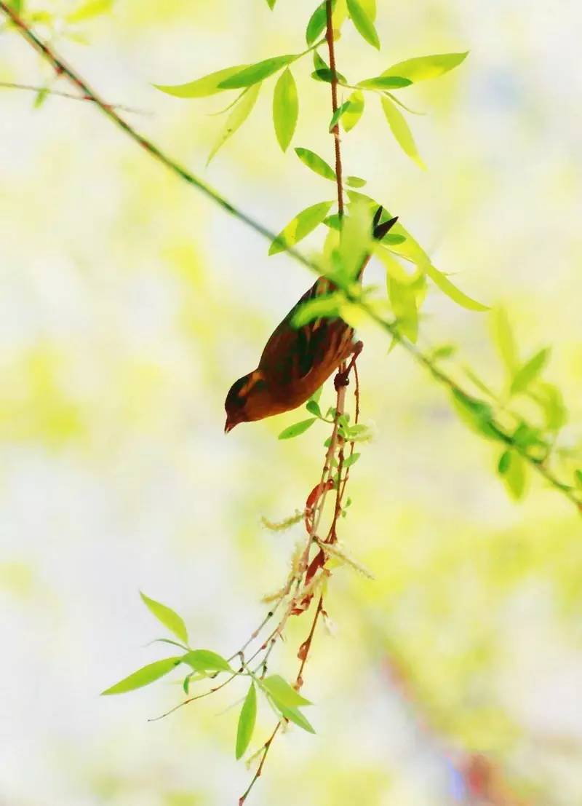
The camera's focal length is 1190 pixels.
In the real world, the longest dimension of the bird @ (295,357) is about 12.8cm.
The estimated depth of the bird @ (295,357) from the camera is 55.0cm.
